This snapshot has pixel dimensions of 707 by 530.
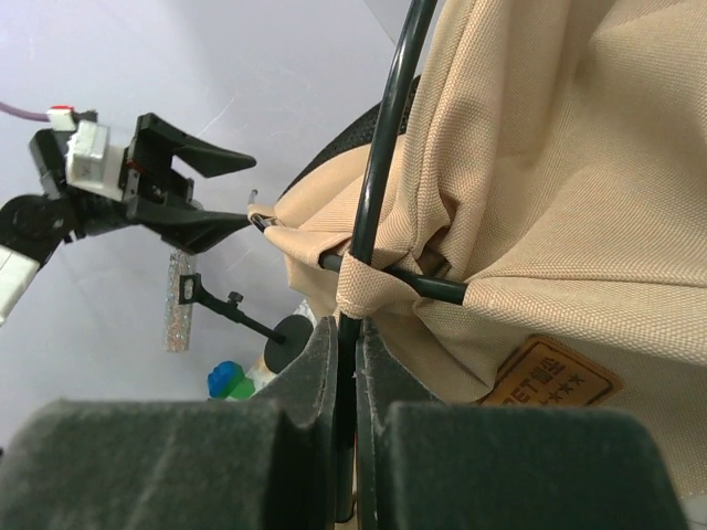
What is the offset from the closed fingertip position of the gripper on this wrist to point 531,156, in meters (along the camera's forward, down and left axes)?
(0.007, -0.060, -0.066)

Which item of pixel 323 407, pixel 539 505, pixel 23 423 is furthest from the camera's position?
pixel 23 423

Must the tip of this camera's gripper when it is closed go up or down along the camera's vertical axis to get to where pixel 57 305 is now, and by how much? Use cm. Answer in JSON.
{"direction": "down", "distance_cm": 3.5}

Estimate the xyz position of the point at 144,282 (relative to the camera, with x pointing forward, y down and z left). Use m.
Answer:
(0.710, 0.020, 0.345)

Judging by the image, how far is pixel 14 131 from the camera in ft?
1.853

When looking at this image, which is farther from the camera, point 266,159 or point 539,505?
point 266,159

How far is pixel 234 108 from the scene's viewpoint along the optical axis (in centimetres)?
67.9

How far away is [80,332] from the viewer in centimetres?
69.1

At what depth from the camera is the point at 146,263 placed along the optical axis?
700 mm

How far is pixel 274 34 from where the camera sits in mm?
667

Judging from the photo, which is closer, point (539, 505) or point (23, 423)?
point (539, 505)

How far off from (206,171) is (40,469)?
51.6 centimetres

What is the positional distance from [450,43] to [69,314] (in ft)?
2.420

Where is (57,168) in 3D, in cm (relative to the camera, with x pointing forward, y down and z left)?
(44.9, -10.6, 31.0)

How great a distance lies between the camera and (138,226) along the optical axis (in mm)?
674

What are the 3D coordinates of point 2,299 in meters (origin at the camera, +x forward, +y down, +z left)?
(0.411, 0.029, 0.336)

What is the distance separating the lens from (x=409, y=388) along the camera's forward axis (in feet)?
0.279

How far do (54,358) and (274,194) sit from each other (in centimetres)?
44.3

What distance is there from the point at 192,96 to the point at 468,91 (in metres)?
0.623

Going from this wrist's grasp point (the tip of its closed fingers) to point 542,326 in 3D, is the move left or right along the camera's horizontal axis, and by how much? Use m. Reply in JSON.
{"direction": "right", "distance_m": 0.053}

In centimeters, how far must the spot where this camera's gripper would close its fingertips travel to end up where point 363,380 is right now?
6.0

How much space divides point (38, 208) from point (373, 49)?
57.6 cm

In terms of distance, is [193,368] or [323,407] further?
[193,368]

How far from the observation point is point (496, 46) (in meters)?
0.123

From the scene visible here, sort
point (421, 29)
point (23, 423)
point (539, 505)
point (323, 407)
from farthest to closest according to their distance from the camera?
point (23, 423)
point (421, 29)
point (323, 407)
point (539, 505)

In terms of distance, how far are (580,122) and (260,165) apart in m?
0.638

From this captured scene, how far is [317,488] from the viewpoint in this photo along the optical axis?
58 millimetres
